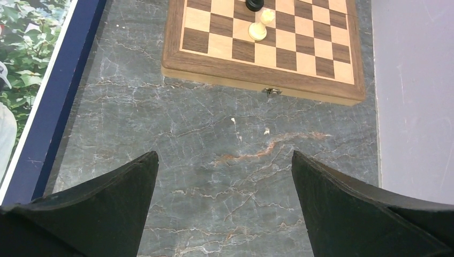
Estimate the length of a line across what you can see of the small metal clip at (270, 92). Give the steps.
True span ≈ 2.4 cm
Opposite edges: (263, 92), (281, 92)
Span in the image = 281 − 263 = 18 px
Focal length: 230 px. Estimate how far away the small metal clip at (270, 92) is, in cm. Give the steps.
Depth = focal length × true span ÷ span in the image = 230 × 2.4 ÷ 18 = 30.7 cm
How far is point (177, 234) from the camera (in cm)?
24.7
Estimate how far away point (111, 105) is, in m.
0.259
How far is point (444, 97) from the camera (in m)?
0.320
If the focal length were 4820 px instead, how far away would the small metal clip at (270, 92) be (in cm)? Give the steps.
Depth = focal length × true span ÷ span in the image = 4820 × 2.4 ÷ 18 = 642.7 cm
